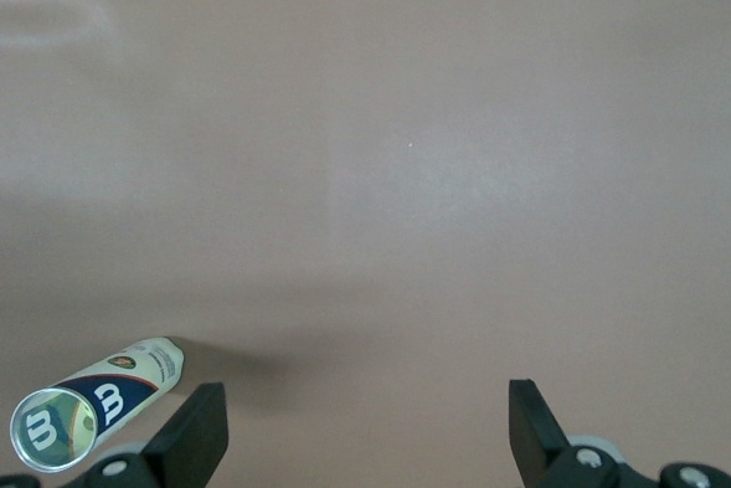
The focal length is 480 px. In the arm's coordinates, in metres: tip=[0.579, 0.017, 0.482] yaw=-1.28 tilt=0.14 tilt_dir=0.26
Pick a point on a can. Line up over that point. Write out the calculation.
Can: pixel (93, 402)
Where the gripper would land: (387, 268)
Offset right in the image: about -0.272 m
Offset up in the image: about -0.104 m
Image right, in the arm's axes = (cos(yaw), sin(yaw)) = (cos(-1.28), sin(-1.28)) = (0.287, -0.958)
Image up, in the arm's axes = (-sin(yaw), cos(yaw)) = (0.958, 0.287)
Move = offset right * image right + offset up * image up = -0.272 * (0.287, -0.958) + (-0.104) * (0.958, 0.287) = (-0.178, 0.231) m
Goal = tip + move = (0.579, 0.017) + (-0.178, 0.231) = (0.401, 0.248) m
Length of the move = sqrt((-0.178)^2 + 0.231^2) = 0.292 m
Lined up before the move (within 0.02 m)? 0.292 >= 0.02, so no
